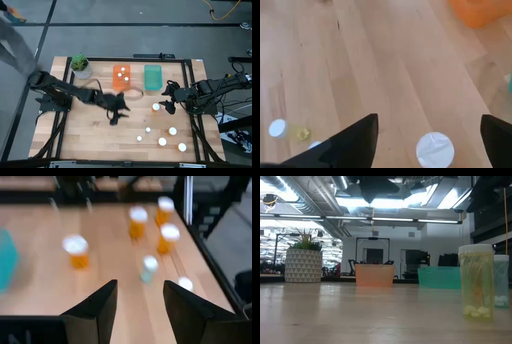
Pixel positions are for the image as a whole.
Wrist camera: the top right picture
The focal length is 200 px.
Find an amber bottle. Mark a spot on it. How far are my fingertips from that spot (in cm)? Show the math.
Where the fingertips would meet: at (432, 123), depth ≈ 10.9 cm
Amber bottle: at (435, 151), depth ≈ 23.7 cm
Ahead = object depth - fingertip depth = 23.7 - 10.9 = 12.8 cm
Right of the fingertips ≈ 1.6 cm
Down from the fingertips ≈ 5.5 cm
Total distance = √(ahead² + right² + down²) = √(12.8² + 1.6² + 5.5²) = 14.0 cm
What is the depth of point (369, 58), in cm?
38.6
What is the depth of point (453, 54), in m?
0.360
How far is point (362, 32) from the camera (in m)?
0.414
